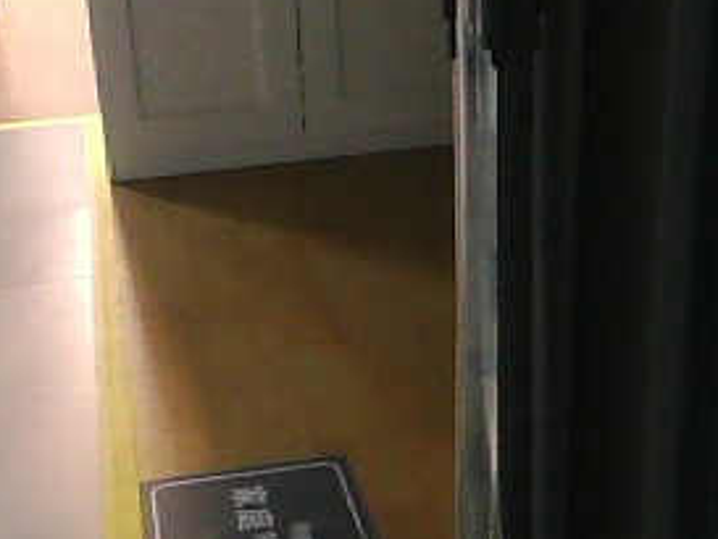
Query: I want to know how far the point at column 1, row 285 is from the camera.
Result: Approx. 2.51 m
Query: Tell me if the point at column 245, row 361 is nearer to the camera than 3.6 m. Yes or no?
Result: Yes
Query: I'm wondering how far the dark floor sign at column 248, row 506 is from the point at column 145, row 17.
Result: Approx. 1.47 m
